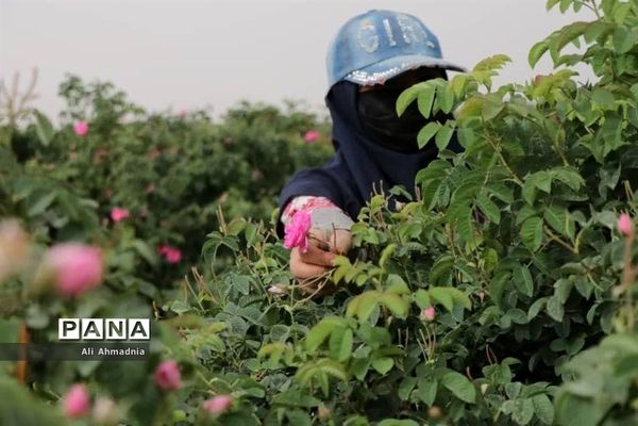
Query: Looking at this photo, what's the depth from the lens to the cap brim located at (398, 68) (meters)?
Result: approx. 2.613 m
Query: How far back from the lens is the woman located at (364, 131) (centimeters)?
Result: approx. 272.7 cm
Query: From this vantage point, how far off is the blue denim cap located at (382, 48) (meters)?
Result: approx. 2.692 m
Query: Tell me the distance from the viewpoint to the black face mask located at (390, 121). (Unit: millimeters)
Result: approx. 2667 mm
